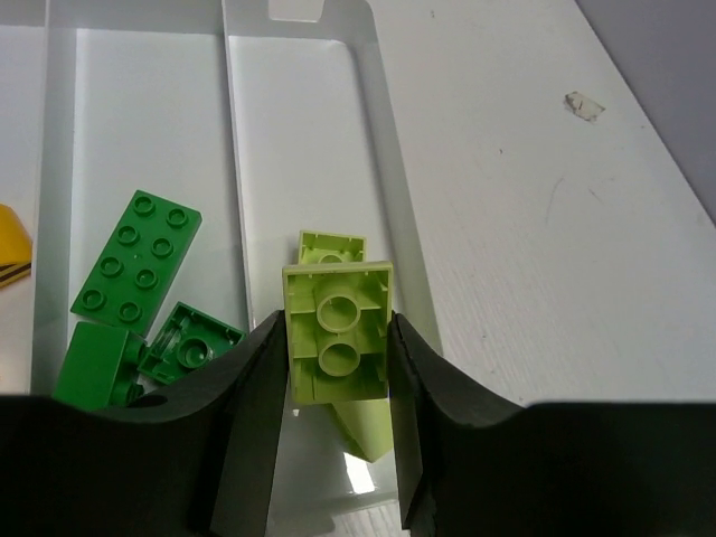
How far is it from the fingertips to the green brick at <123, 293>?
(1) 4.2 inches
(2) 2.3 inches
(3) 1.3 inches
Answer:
1
